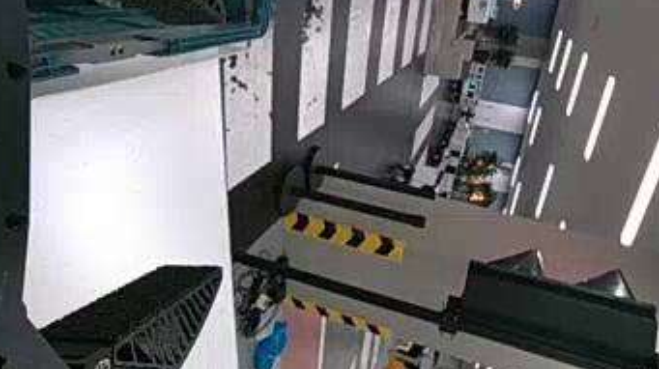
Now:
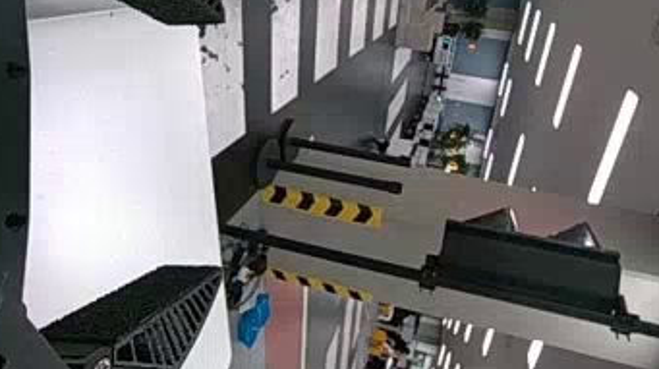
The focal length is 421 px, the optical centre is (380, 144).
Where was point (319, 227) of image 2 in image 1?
[340, 257]
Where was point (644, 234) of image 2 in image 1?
out of view
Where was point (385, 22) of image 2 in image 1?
[414, 50]
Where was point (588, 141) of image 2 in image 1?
[621, 177]
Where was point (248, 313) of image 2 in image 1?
[264, 341]
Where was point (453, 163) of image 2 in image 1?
[479, 192]
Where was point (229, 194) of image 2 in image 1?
[250, 225]
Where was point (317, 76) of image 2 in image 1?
[345, 104]
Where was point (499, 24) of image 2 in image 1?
[530, 51]
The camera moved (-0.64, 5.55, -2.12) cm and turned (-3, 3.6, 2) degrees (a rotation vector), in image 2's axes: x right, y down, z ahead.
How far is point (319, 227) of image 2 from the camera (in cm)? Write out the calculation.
Same point in image 1: (340, 257)
Lens distortion: small
Corrected for the turn = (340, 257) rotated by (3, -3.6, -2) degrees = (317, 236)
Parallax in y = 236 - 227 = 9 px, too small to triangulate
Estimated depth ~ 274.1 cm
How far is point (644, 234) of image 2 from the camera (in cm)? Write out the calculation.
Same point in image 1: out of view, so can't triangulate
Estimated depth ~ 270.2 cm
